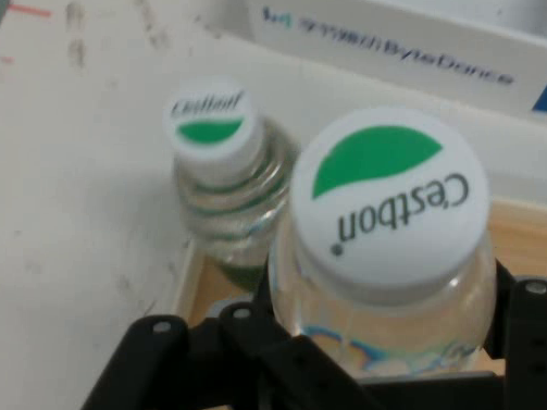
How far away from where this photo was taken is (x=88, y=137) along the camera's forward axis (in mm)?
434

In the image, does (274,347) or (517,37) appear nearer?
(274,347)

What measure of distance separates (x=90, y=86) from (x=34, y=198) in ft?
0.279

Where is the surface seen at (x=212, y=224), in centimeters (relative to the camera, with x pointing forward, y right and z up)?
(25.8, -2.4, -0.8)

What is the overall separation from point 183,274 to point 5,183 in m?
0.139

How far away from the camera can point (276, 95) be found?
43.3 cm

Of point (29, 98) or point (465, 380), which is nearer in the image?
point (465, 380)

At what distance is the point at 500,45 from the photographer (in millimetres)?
353

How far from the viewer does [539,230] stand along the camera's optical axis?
0.391 m

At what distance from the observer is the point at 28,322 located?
39.8 cm

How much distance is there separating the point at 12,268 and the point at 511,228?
0.304 meters

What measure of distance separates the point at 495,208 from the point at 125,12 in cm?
28.1

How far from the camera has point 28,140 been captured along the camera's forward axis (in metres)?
0.436

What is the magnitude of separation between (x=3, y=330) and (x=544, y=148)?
1.136 ft

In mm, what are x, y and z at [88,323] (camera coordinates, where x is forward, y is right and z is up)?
(395, -110, -71)

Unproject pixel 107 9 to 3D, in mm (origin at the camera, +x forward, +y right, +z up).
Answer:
(465, -118, 139)

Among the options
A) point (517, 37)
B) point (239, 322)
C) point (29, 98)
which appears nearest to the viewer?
point (239, 322)

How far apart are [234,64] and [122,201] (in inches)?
4.68

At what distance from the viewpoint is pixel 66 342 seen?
392 mm

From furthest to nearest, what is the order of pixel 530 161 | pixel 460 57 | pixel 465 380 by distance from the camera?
pixel 530 161, pixel 460 57, pixel 465 380

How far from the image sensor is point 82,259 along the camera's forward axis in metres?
0.408

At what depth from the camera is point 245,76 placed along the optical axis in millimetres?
439

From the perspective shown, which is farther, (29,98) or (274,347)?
(29,98)
